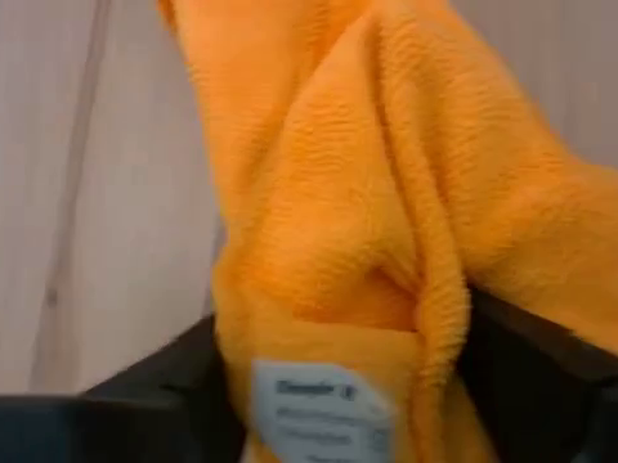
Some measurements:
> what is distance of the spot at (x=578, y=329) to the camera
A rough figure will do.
Measured from the camera, the spot at (x=578, y=329) is 0.09 m away.
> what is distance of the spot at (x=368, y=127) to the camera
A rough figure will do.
Measured from the camera, the spot at (x=368, y=127) is 0.08 m away.
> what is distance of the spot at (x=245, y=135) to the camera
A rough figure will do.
Measured from the camera, the spot at (x=245, y=135) is 0.09 m away.
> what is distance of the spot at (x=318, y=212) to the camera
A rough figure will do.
Measured from the camera, the spot at (x=318, y=212) is 0.08 m away.
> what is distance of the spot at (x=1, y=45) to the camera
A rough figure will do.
Measured from the camera, the spot at (x=1, y=45) is 0.12 m away.
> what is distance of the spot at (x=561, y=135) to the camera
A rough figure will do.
Measured from the camera, the spot at (x=561, y=135) is 0.10 m away.
